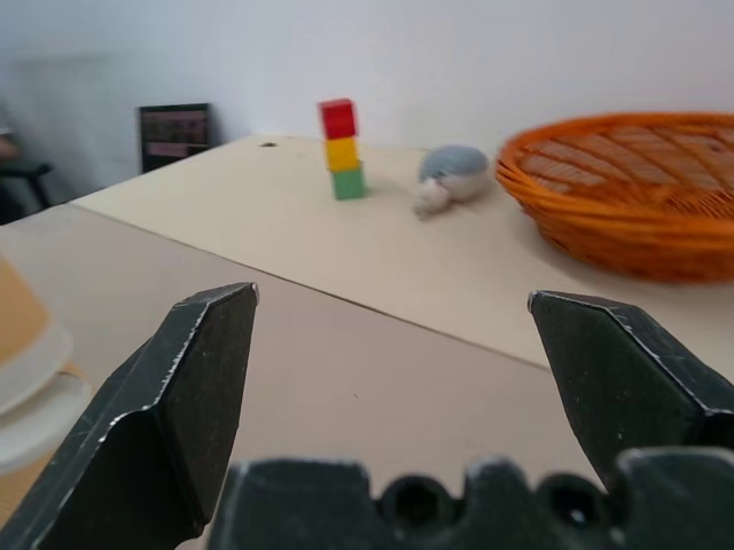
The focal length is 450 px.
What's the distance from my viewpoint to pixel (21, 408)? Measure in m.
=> ~0.20 meters
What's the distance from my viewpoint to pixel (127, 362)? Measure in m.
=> ~0.07 meters
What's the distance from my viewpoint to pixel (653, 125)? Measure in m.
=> ~0.46 meters
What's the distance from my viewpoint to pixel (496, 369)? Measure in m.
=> ~0.29 meters
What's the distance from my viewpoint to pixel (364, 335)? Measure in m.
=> ~0.34 meters
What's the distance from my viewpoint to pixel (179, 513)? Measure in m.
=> ~0.07 meters
